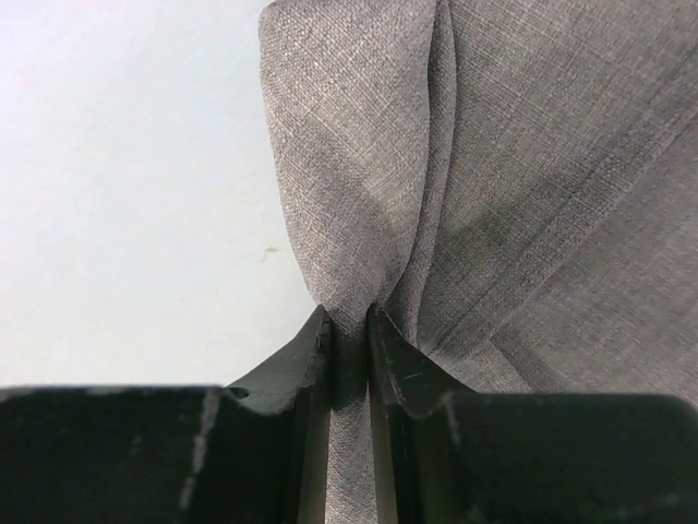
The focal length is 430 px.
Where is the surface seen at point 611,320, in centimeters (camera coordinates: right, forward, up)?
(9.3, 15.2, -2.1)

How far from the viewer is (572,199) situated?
0.471 feet

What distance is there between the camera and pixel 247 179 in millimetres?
176

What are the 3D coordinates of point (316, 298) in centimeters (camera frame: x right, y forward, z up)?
(-1.1, 13.7, -1.2)

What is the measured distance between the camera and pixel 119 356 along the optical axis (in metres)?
0.202

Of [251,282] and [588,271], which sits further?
[251,282]

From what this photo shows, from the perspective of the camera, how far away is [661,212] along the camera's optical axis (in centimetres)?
14.2

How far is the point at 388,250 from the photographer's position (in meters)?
0.139

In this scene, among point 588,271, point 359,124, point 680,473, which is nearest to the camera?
point 680,473

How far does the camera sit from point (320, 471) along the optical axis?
3.47 inches

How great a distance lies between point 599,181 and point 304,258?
0.100m

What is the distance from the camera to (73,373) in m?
0.207

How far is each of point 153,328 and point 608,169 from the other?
0.194 meters

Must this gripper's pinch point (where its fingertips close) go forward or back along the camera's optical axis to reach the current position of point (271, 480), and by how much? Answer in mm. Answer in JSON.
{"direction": "back", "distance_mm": 95}

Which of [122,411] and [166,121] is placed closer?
[122,411]

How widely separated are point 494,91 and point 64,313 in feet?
0.693

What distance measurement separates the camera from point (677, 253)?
5.66 inches

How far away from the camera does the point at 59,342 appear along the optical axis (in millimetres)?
207

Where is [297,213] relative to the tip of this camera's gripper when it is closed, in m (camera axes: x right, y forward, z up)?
(-0.016, -0.014, 0.032)

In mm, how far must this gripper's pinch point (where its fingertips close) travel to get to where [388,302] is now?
16

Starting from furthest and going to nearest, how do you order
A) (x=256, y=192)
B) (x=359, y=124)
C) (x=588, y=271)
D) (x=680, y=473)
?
(x=256, y=192), (x=588, y=271), (x=359, y=124), (x=680, y=473)

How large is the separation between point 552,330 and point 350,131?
3.96 inches

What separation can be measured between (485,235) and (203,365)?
13.3 cm

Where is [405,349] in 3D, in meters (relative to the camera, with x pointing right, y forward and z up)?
(0.013, 0.101, -0.021)

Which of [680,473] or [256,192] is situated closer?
[680,473]

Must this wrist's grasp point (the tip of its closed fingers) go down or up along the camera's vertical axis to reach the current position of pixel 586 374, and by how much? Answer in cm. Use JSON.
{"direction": "down", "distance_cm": 2.5}

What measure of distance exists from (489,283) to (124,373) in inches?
6.72
